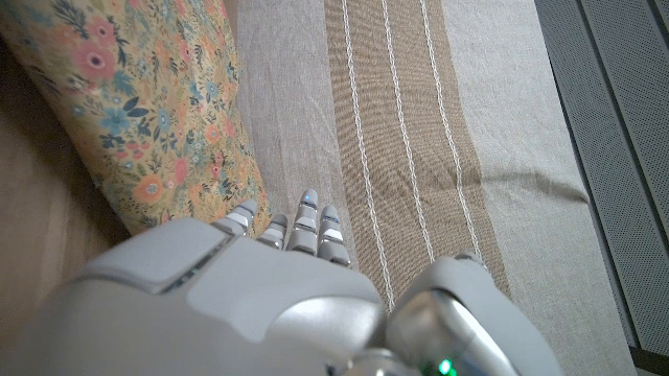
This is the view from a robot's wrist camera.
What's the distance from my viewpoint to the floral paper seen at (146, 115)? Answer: Estimated at 16.2 cm.
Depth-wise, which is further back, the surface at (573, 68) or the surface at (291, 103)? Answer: The surface at (573, 68) is further.
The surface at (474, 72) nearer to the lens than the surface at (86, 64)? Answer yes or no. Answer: no
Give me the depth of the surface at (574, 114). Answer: Looks like 113.3 cm.
